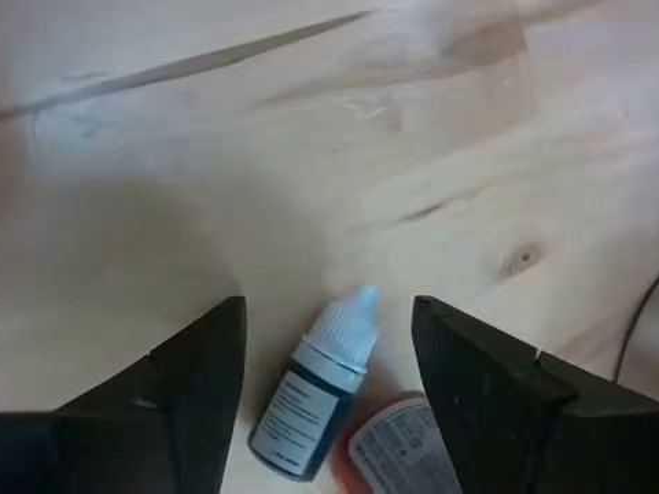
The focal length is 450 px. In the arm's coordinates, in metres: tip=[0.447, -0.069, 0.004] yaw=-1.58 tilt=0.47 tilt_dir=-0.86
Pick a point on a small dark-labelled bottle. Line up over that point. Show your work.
Small dark-labelled bottle: at (313, 387)
Where the gripper would land: (339, 320)
Offset right in the image ≈ -0.009 m
Offset up in the image ≈ -0.014 m
Image right, in the arm's axes = (cos(yaw), sin(yaw)) = (cos(-1.58), sin(-1.58)) = (-0.009, -1.000)
Image up, in the arm's axes = (-sin(yaw), cos(yaw)) = (1.000, -0.009)
Move = offset right × image right + offset up × image up = -0.009 × (-0.009, -1.000) + (-0.014) × (1.000, -0.009) = (-0.014, 0.009) m
Goal = tip + move = (0.447, -0.069) + (-0.014, 0.009) = (0.433, -0.060) m
Distance to move = √((-0.014)² + 0.009²) = 0.017 m
Already lined up (within 0.02 m)? 0.017 < 0.02, so yes
